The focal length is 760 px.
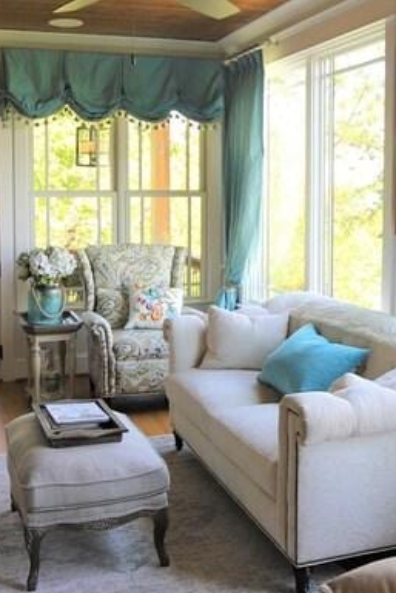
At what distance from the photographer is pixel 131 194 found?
6.19 m

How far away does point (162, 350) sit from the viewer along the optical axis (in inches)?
202

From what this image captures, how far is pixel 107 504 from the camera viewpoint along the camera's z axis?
2881 mm

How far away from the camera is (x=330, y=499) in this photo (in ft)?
8.99

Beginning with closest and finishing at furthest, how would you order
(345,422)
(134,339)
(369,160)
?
(345,422), (369,160), (134,339)

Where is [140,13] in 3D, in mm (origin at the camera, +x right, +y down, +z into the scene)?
(-389, -1950, 5092)

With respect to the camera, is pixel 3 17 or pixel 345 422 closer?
pixel 345 422

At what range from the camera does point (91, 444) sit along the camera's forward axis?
9.76ft

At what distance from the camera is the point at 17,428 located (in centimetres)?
325

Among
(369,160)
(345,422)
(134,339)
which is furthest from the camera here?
(134,339)

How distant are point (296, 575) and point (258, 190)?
327 cm

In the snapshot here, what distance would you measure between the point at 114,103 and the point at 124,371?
2.13m

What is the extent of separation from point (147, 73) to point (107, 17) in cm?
69

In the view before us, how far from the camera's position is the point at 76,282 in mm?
5832

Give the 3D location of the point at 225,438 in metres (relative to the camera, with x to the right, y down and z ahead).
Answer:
(0.12, 0.61, 3.33)

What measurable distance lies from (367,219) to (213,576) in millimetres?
2247

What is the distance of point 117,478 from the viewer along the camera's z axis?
287 cm

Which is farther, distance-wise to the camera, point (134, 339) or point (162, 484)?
point (134, 339)

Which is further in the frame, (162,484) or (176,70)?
(176,70)

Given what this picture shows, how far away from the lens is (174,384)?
4.15m

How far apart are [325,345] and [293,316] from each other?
656mm

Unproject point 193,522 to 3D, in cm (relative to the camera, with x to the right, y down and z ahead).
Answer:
(-2, 99, 342)

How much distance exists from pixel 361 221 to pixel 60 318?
85.5 inches
